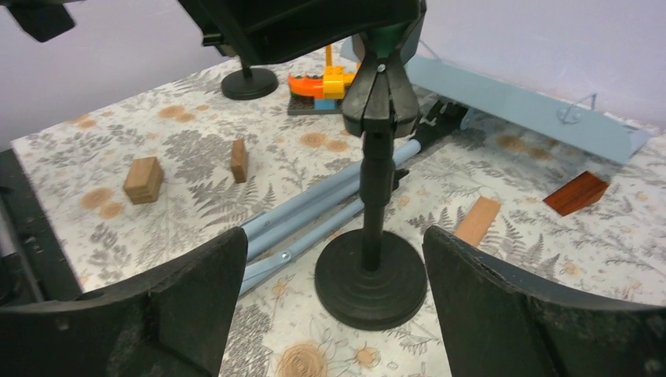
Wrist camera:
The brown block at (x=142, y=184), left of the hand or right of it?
Easy: left.
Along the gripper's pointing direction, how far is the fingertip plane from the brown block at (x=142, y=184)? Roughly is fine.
Close to 7 inches.
